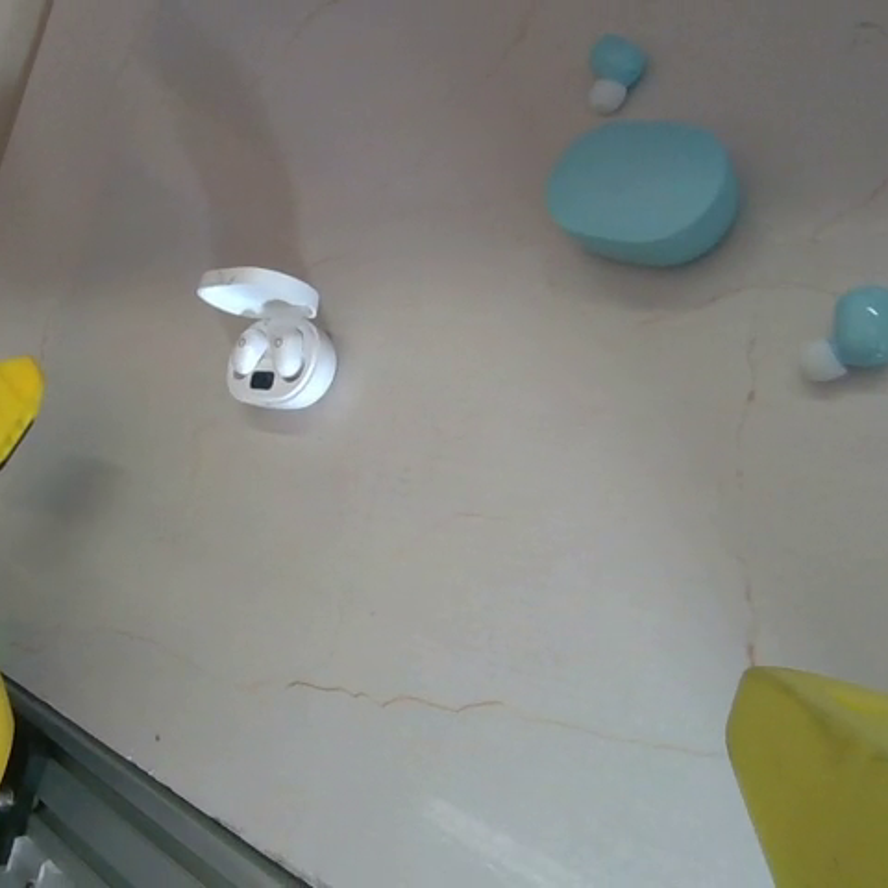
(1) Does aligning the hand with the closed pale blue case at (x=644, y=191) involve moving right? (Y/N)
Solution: Y
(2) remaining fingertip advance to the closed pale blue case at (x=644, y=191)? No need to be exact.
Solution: Along the tool axis, the closed pale blue case at (x=644, y=191) sits beyond the tool tip by 0.17m.
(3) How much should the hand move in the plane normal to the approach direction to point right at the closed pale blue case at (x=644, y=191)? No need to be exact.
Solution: Aligning the claw with the closed pale blue case at (x=644, y=191) in gripper coordinates takes 0.08m to the right and 0.04m up.
